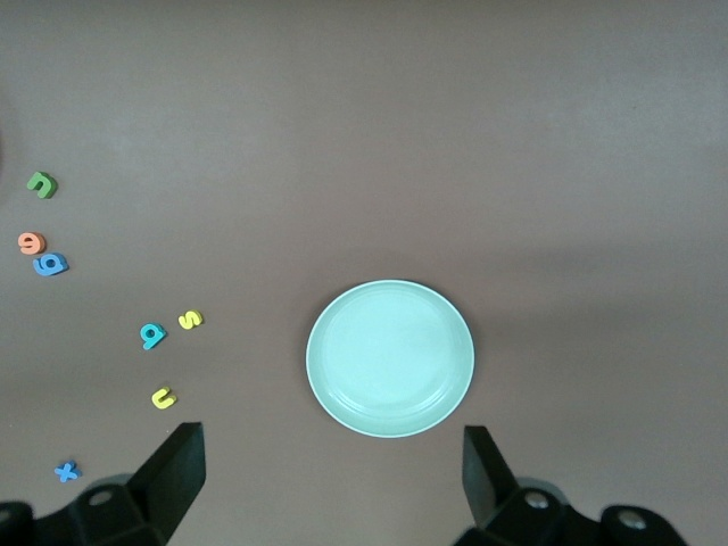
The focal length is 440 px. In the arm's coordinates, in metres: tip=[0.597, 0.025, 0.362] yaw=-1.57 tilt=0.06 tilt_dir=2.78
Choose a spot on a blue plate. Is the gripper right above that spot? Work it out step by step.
Blue plate: at (390, 355)
Spot straight below the gripper: (361, 271)
Offset right in the picture ≈ 0.034 m
Offset up in the picture ≈ -0.104 m
Picture right, in the arm's axes = (cos(yaw), sin(yaw)) = (cos(-1.57), sin(-1.57)) = (0.001, -1.000)
Picture up, in the arm's axes = (-sin(yaw), cos(yaw)) = (1.000, 0.001)
Move = offset right × picture right + offset up × picture up = 0.034 × (0.001, -1.000) + (-0.104) × (1.000, 0.001) = (-0.104, -0.034) m
Target = tip + move = (0.597, 0.025) + (-0.104, -0.034) = (0.493, -0.009) m
Distance to move = √((-0.104)² + (-0.034)²) = 0.109 m
Lined up (within 0.02 m)? 0.109 ≥ 0.02, so no
